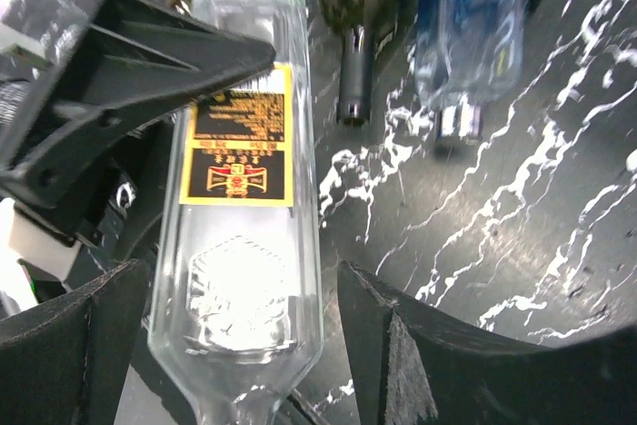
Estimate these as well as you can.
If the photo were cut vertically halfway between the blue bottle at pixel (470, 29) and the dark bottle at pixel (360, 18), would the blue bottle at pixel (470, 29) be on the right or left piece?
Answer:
right
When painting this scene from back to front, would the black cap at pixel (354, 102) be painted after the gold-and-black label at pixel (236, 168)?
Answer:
no
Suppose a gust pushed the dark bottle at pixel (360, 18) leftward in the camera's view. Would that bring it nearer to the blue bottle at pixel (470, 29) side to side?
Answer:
no
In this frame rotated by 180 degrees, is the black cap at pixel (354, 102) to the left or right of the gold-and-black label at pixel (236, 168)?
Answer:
left
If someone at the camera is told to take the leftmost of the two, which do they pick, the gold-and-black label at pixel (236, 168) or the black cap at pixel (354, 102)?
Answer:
the gold-and-black label
